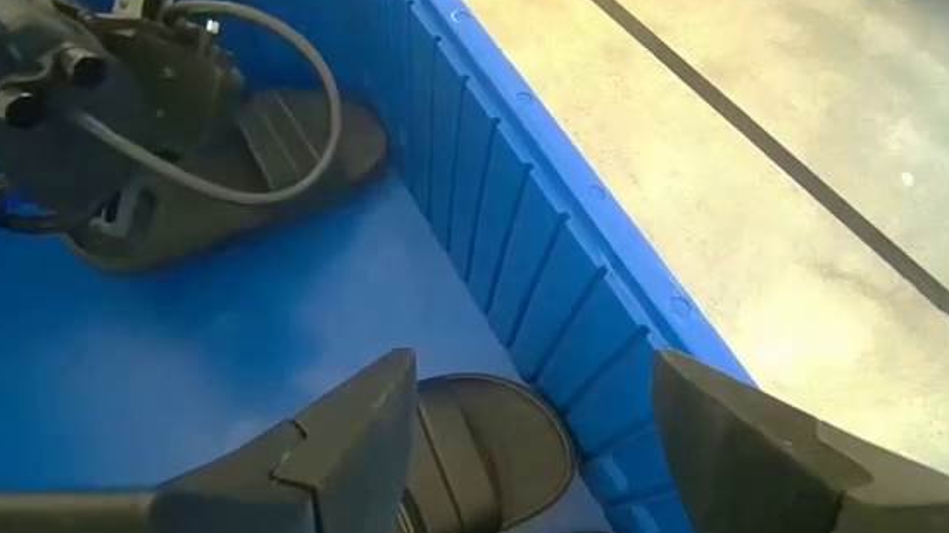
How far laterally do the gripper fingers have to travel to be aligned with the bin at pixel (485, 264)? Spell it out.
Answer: Left: one centimetre
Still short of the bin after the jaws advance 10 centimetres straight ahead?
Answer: Yes
